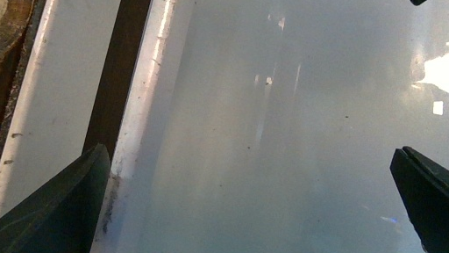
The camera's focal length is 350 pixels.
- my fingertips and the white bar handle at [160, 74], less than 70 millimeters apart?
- Yes
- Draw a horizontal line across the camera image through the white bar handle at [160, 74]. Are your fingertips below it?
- Yes
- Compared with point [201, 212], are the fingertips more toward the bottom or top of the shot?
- Top
